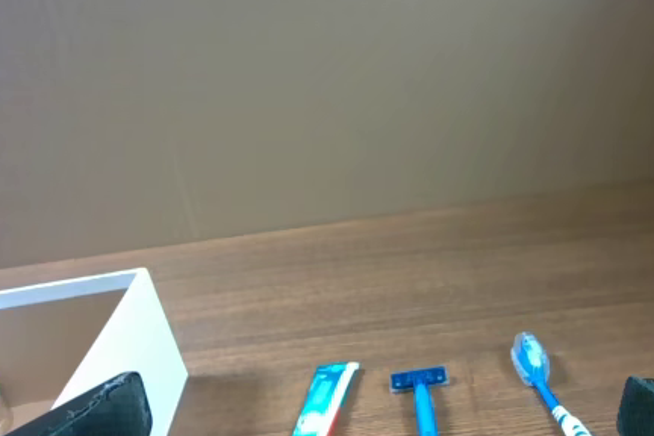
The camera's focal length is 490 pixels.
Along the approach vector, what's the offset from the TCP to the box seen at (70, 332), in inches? Roughly 8.6 in.
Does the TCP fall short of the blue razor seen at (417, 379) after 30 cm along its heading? no
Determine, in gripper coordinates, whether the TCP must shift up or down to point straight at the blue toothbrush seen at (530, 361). Shift down.
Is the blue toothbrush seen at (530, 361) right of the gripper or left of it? For the blue toothbrush seen at (530, 361), it's right.
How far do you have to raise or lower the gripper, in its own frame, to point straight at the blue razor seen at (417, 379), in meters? Move 0.180 m down.
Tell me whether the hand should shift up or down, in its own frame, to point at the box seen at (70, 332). Go down.
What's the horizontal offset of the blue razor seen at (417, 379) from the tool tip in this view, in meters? Around 0.013 m right.
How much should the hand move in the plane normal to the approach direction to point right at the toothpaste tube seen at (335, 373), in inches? Go 1.8 in left and 7.2 in down.
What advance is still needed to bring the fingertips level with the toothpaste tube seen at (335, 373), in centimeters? The toothpaste tube seen at (335, 373): 21.0 cm.
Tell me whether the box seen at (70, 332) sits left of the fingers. yes
